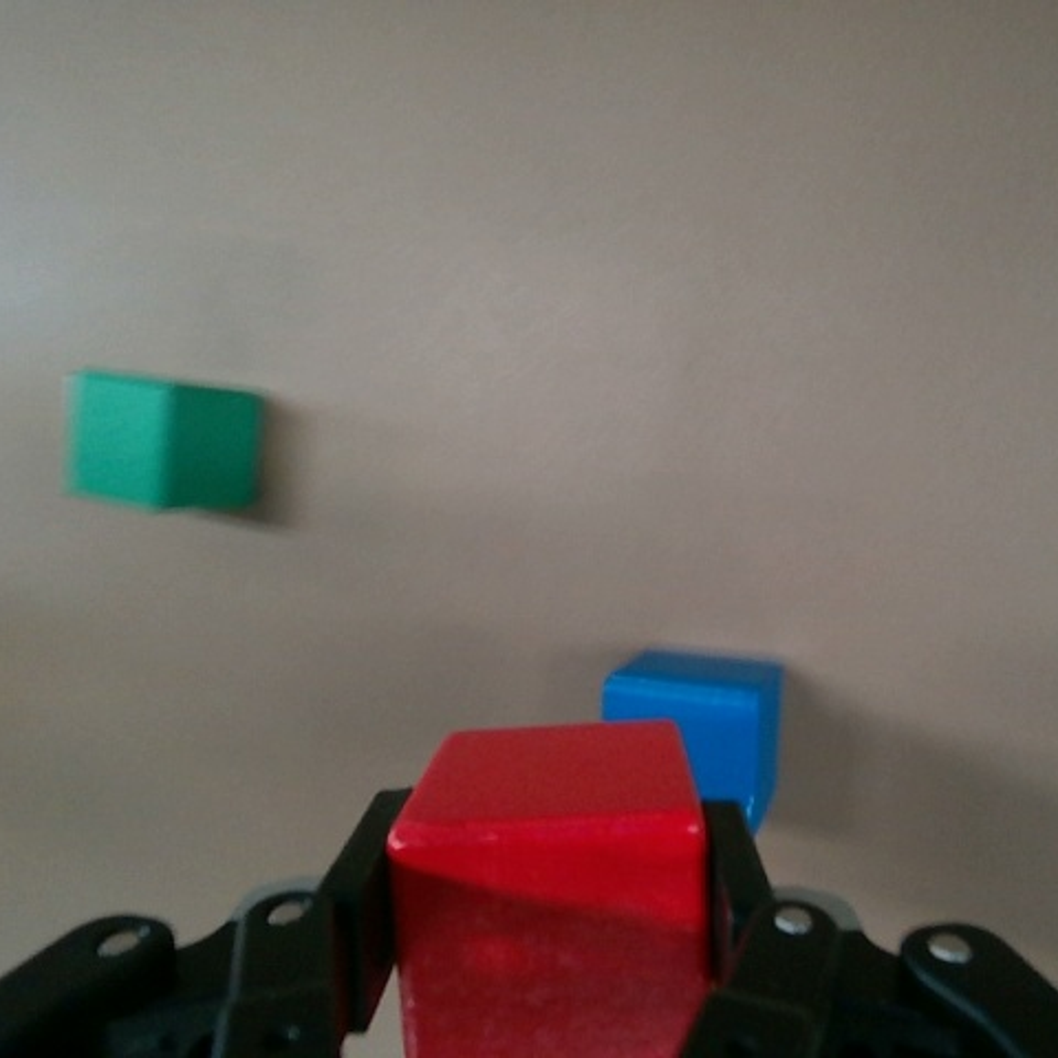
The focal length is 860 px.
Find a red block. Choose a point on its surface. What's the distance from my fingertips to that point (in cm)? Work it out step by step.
Where the fingertips would meet: pixel (566, 843), depth ≈ 16.4 cm
Red block: pixel (554, 893), depth ≈ 13.1 cm
Ahead = object depth - fingertip depth = 13.1 - 16.4 = -3.3 cm
Right of the fingertips ≈ 0.0 cm
Down from the fingertips ≈ -0.4 cm
Distance = √(ahead² + right² + down²) = √((-3.3)² + 0.0² + (-0.4)²) = 3.3 cm
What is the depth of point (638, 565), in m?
0.311
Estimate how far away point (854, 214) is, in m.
0.281
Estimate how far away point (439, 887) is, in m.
0.130
